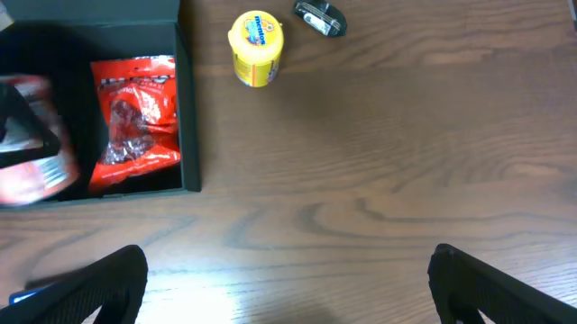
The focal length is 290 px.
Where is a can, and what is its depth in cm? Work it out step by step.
Position in the image: (255, 34)
Endpoints: (233, 53), (283, 43)
Size in the image = √((283 − 233)² + (53 − 43)²) = 51 px
True size ≈ 5.5 cm
Distance = focal length × true size ÷ size in the image = 290 × 5.5 ÷ 51 = 31.3 cm
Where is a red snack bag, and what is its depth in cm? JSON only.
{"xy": [135, 81], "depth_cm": 33.1}
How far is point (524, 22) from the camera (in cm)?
45.6
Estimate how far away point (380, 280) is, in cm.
37.6
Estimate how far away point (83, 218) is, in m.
0.34
